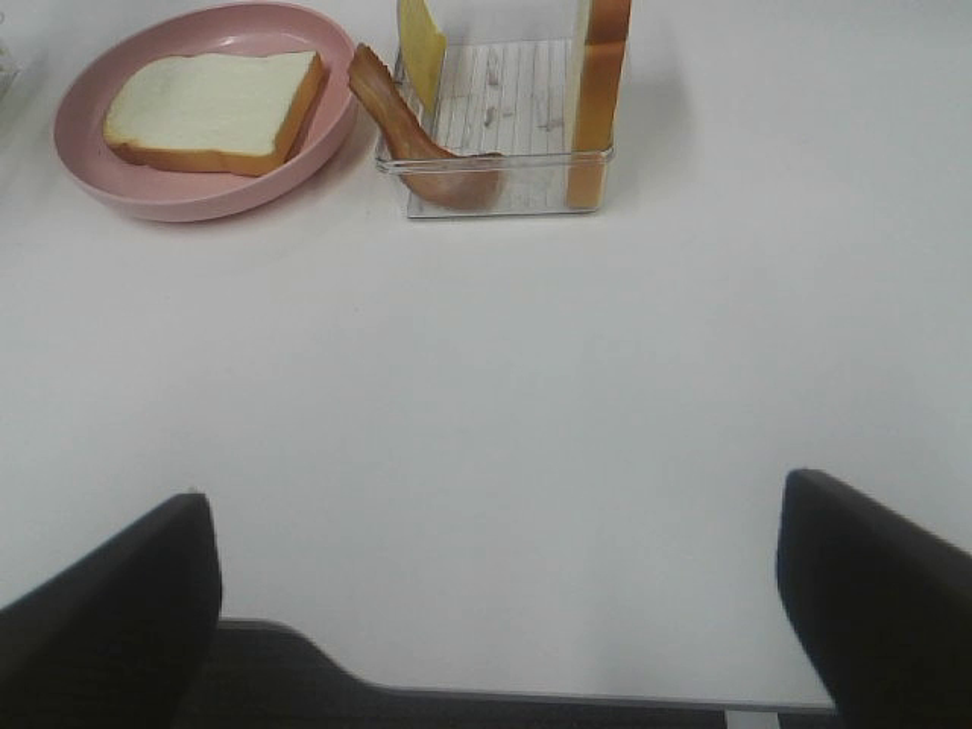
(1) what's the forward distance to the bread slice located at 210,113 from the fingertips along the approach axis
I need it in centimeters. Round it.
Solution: 41 cm
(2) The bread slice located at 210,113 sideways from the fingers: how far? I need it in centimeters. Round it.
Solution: 17 cm to the left
